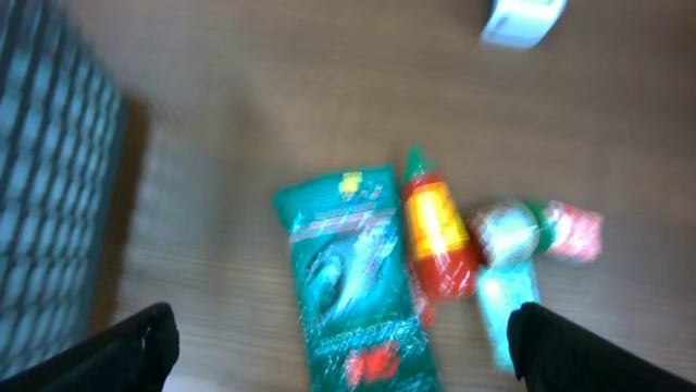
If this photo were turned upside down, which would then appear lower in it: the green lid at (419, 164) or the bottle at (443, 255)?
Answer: the green lid
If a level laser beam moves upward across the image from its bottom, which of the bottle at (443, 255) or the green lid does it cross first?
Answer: the bottle
